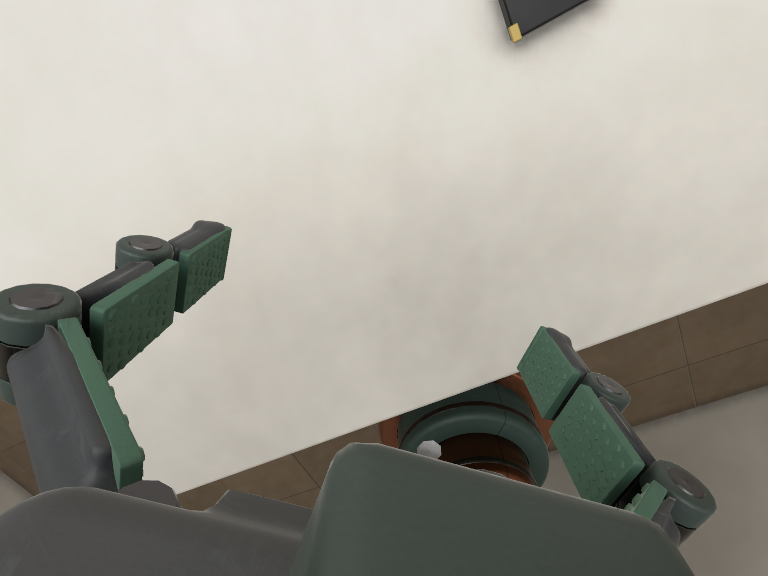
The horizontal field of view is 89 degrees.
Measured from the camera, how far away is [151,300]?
11.3cm

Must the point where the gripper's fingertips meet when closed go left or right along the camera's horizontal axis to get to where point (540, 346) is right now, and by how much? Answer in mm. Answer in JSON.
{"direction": "right", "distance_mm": 67}

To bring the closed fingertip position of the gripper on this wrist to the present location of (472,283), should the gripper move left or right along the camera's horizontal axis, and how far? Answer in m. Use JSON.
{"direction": "right", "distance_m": 0.080}

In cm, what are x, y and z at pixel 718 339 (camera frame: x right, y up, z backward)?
(107.9, -16.6, -126.0)

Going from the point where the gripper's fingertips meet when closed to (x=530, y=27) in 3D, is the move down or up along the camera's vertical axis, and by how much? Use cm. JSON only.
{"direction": "up", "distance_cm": 17.8}

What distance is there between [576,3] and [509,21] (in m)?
0.04

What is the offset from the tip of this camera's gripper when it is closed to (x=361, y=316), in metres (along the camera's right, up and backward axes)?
(-0.022, -0.021, -0.202)

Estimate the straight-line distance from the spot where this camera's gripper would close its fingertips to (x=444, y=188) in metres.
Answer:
0.18

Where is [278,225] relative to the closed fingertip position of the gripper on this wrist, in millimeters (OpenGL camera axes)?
(-91, 60, -165)

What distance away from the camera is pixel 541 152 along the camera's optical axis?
30.5 cm

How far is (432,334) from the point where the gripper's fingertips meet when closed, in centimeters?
21.7

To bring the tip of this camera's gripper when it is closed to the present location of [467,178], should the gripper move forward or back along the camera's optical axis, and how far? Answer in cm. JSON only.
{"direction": "forward", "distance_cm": 14.3}

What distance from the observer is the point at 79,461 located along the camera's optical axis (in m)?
0.07

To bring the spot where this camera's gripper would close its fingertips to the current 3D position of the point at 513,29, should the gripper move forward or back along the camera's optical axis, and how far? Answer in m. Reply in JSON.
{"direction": "forward", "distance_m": 0.084}

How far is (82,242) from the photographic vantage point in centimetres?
35.0

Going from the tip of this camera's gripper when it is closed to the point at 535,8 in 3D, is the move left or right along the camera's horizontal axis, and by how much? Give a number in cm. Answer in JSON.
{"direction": "right", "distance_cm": 9.8}

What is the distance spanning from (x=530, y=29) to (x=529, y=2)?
1.5 cm

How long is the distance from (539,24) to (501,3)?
29 millimetres

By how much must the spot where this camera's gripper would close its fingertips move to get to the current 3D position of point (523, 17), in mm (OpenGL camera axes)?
(91, 184, -84)

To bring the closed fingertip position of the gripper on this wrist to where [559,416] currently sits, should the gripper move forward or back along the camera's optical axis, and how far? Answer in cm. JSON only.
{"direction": "back", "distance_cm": 2.8}
